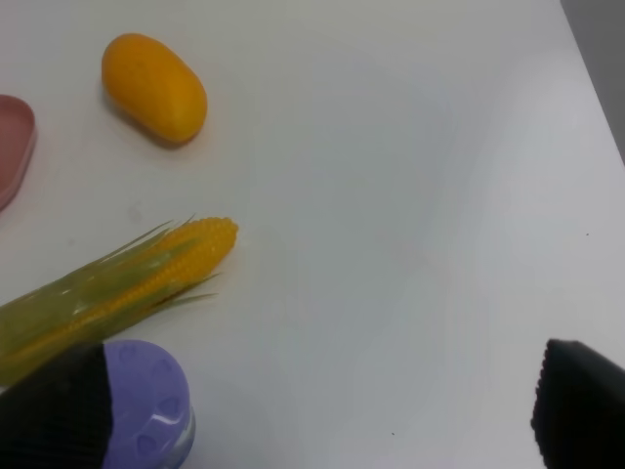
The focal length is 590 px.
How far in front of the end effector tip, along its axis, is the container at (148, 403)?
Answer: 143 mm
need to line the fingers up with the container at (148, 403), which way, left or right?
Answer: left
